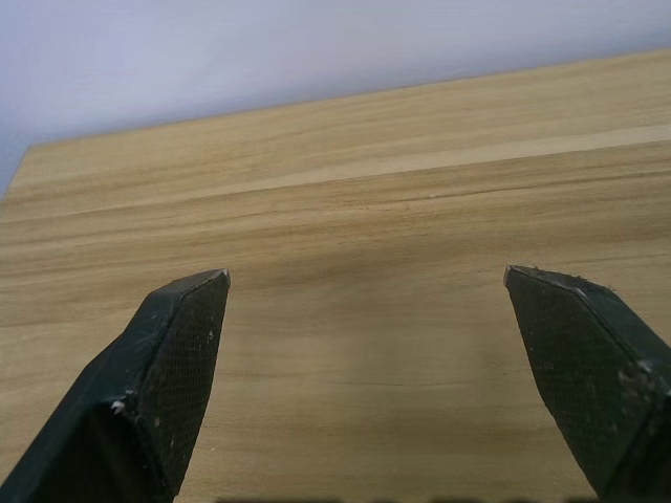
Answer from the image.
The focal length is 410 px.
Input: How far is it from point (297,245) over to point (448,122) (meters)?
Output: Around 0.095 meters.
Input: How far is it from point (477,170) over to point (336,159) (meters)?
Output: Around 0.063 meters.
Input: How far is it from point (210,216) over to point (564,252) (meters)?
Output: Around 0.145 meters.
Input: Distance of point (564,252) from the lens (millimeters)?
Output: 146 millimeters.
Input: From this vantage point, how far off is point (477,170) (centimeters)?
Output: Depth: 17.5 centimeters.
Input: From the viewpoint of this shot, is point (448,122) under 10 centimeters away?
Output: No
